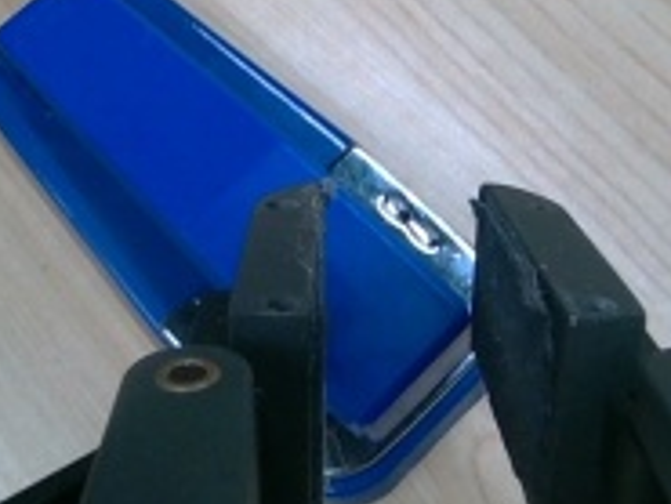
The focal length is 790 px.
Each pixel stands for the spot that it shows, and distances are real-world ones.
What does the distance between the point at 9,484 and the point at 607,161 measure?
14.1 cm

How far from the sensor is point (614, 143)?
168 millimetres

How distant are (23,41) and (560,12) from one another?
0.402 ft

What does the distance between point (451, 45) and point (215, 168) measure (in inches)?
2.49

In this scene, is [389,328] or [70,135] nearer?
[389,328]

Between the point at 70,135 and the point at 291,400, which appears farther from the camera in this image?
the point at 70,135

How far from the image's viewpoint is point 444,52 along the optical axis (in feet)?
0.589

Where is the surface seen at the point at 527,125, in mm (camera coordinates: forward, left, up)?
(171, -42, 28)

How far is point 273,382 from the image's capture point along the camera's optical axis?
0.250ft

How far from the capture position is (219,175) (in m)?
0.157

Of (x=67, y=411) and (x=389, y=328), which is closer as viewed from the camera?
(x=389, y=328)

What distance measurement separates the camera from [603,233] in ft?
0.532

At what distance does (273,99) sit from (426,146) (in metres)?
0.035

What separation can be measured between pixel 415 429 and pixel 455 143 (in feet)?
0.206

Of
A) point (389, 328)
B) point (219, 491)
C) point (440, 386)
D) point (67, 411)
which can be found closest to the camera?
point (219, 491)

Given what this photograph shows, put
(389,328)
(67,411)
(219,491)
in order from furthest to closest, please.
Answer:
(67,411) > (389,328) > (219,491)

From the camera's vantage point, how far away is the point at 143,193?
0.160 metres

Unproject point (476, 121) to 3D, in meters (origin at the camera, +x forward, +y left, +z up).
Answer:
(0.173, -0.031, 0.029)

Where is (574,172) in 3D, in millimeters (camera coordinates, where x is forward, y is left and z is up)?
(167, -51, 17)

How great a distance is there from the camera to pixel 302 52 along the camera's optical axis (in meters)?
0.184

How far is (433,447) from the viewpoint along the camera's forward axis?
154mm

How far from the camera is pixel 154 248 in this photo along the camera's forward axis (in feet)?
0.520
